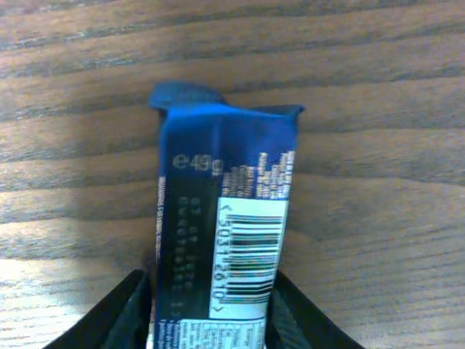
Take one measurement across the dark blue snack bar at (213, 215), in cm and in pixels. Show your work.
Actual size ≈ 3.2 cm
Edge pixels: (157, 215), (286, 215)
Size in the image = 286 − 157 = 129 px
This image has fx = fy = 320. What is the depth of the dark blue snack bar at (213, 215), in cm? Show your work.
Depth = focal length × actual size ÷ size in the image = 320 × 3.2 ÷ 129 = 7.9 cm
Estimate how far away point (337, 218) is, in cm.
9.6
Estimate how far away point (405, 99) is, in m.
0.090
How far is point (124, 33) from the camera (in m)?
0.090
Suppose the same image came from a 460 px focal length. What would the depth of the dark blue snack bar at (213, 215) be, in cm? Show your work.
Depth = focal length × actual size ÷ size in the image = 460 × 3.2 ÷ 129 = 11.4 cm
